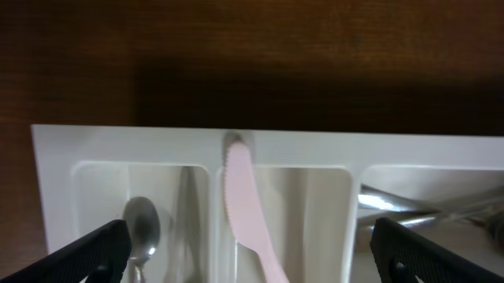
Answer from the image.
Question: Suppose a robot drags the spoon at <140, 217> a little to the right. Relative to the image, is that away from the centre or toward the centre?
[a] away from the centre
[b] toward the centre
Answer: b

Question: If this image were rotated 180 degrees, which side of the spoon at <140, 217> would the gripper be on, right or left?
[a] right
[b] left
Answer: b

